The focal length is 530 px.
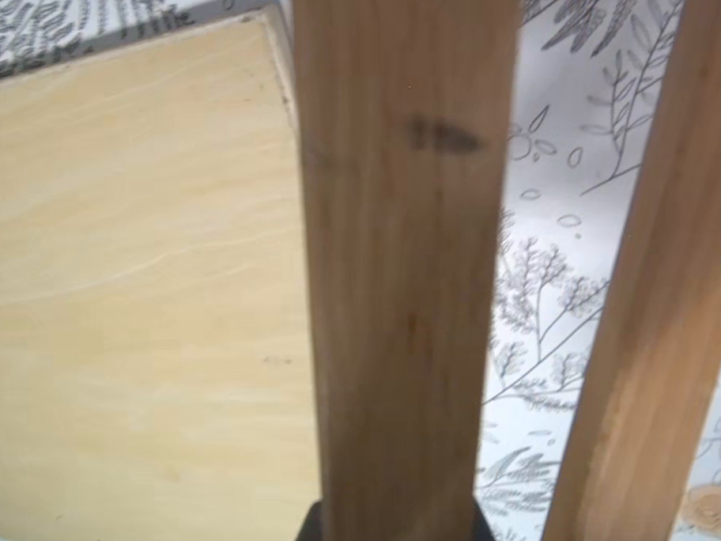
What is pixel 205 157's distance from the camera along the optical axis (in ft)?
0.661

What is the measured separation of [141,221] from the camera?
23.0 centimetres

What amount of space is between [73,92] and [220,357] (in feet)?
0.402

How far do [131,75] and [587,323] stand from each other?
0.609 ft

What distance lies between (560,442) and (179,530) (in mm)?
252

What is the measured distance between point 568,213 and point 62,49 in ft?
0.648

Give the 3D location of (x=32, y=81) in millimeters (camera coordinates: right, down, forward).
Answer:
(-128, -70, 211)

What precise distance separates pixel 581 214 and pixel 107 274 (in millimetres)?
209

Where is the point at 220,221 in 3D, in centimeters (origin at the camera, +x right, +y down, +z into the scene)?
(-5.5, -1.9, 21.6)

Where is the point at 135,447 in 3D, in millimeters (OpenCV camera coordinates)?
(-129, 94, 325)

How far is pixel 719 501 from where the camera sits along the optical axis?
0.212m

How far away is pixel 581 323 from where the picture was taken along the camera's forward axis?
0.191 meters

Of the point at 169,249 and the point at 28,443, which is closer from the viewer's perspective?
the point at 169,249

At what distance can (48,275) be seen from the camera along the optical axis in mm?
270

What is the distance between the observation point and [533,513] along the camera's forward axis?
9.84 inches

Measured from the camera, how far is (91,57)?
19.5cm

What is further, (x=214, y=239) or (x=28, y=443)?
(x=28, y=443)

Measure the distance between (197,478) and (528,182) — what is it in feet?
0.821

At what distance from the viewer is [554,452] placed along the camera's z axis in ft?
0.745

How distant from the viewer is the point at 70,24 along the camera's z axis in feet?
0.654
